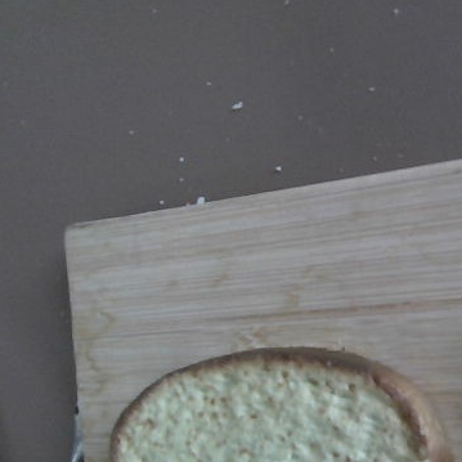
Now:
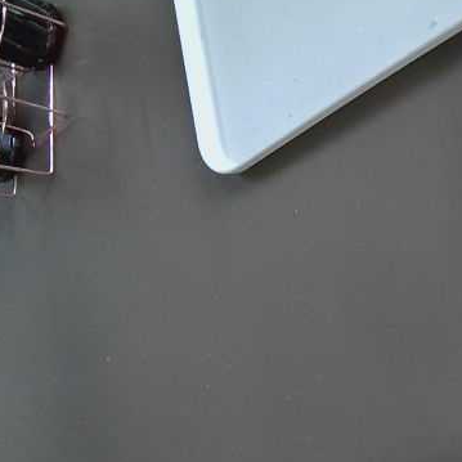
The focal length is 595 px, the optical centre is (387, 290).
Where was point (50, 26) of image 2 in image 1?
out of view
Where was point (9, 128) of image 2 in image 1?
out of view
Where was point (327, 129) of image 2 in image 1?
out of view
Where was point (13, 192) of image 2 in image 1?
out of view
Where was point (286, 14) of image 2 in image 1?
out of view
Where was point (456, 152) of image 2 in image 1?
out of view
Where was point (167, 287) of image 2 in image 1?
out of view
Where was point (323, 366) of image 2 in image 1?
out of view
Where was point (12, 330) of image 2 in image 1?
out of view
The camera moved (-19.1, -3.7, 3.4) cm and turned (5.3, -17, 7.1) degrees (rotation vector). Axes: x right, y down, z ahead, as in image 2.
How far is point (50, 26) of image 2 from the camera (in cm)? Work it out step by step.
Same point in image 1: out of view, so can't triangulate
Estimated depth ≈ 55.1 cm
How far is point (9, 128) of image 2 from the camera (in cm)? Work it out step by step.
Same point in image 1: out of view, so can't triangulate
Estimated depth ≈ 58.8 cm
